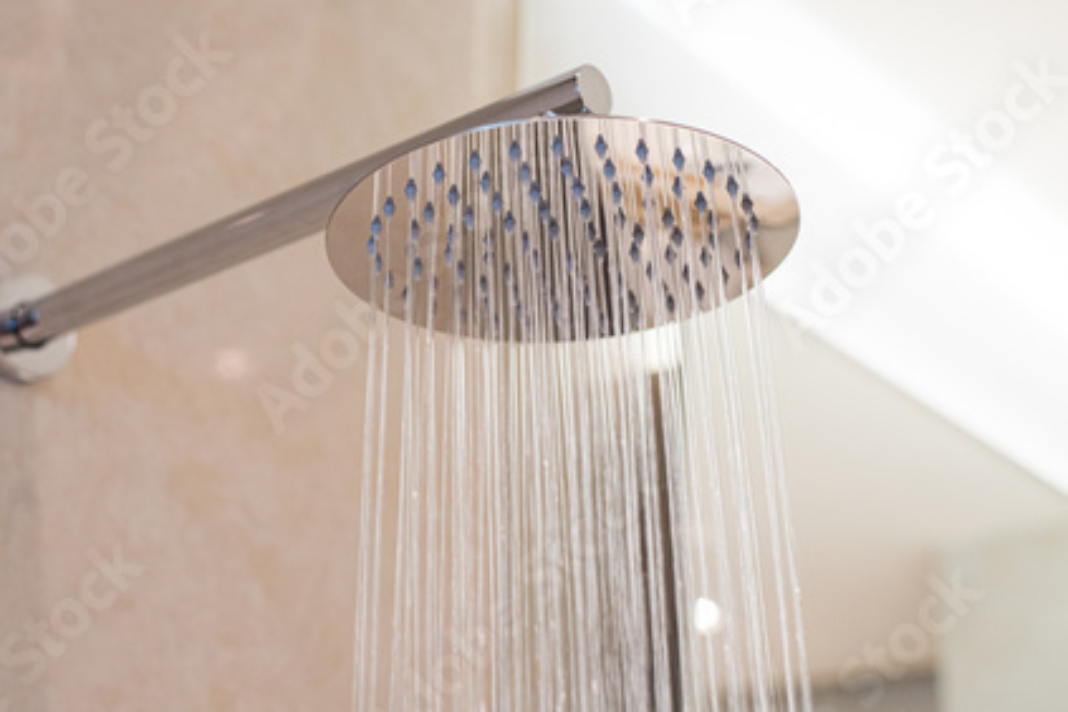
Guess how far the shower arm at pixel (225, 243) is from the lens. Report lengths in metres. A rough figure will do. -> I'd estimate 1.2 meters.
Guess how far the wall flange at pixel (6, 332) is from the lens. Report lengths in metres. A rough figure will do. -> I'd estimate 1.3 meters.
Guess how far the shower head nozzle at pixel (561, 231) is from the lens. Report lengths in metres. A rough figure will do. -> I'd estimate 1.1 meters.
Guess how far the shower head rim at pixel (584, 124) is from the lens. Report lengths in metres. A rough figure will do. -> I'd estimate 1.1 meters.
Guess how far the surface at (531, 162) is from the lens. Report lengths in metres. A rough figure will do. -> I'd estimate 1.1 meters.
